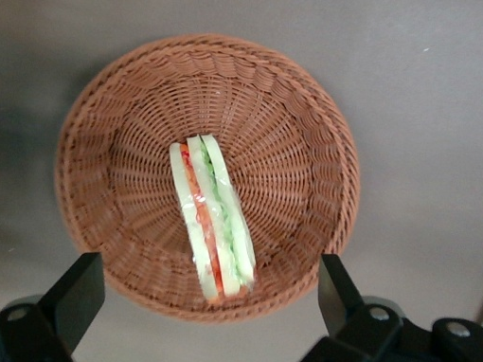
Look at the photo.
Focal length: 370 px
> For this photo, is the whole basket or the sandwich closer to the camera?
the sandwich
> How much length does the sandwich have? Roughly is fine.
15cm
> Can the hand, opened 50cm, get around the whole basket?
yes
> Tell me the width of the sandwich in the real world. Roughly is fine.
5cm
